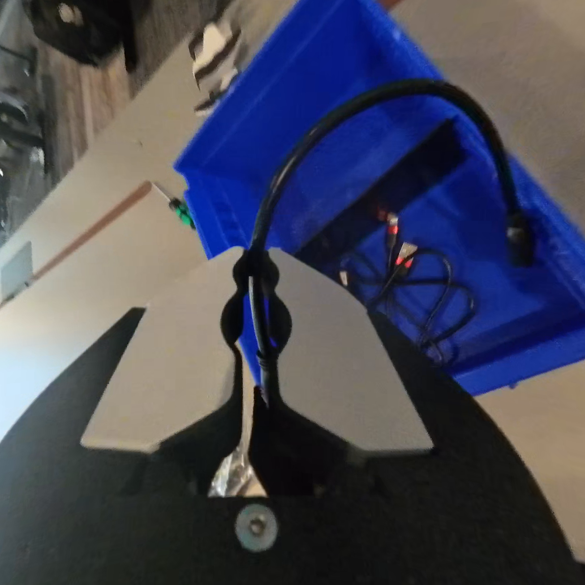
lens-to-point at (227, 339) distance: 0.087 metres
point-to-point distance the point at (78, 529)–the point at (252, 204): 0.374 metres
the point at (576, 420) ↔ the point at (194, 304) distance: 0.279 metres
the point at (221, 236) camera depth: 0.333 metres
lens-to-point at (252, 204) distance: 0.397 metres
